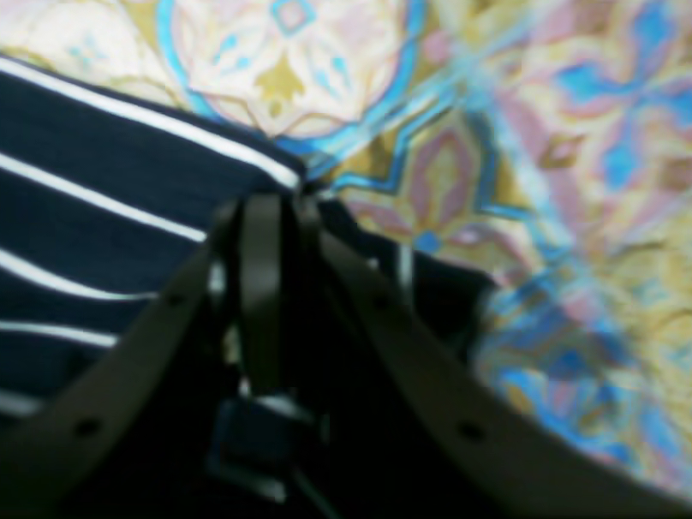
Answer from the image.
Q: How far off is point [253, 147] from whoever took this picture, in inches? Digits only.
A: 5.8
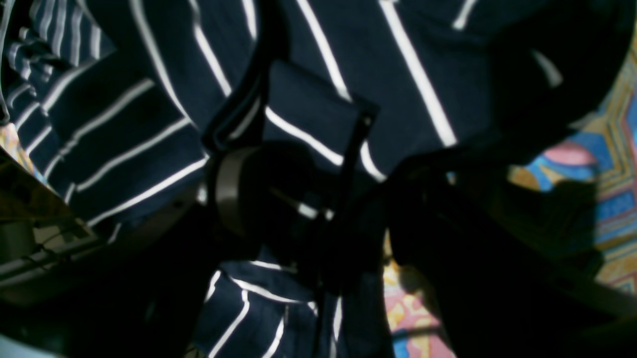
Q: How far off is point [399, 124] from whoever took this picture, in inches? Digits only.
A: 3.9
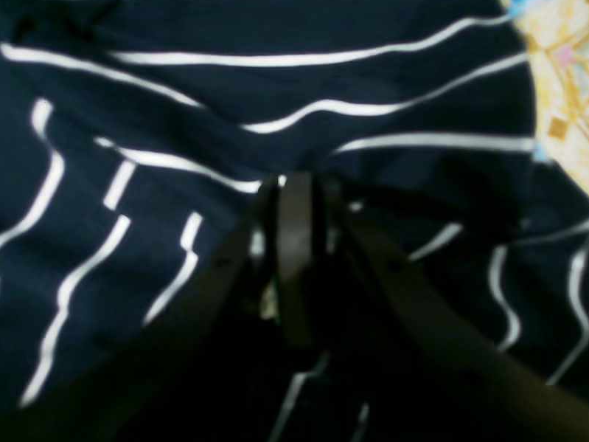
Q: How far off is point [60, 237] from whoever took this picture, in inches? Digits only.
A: 5.3
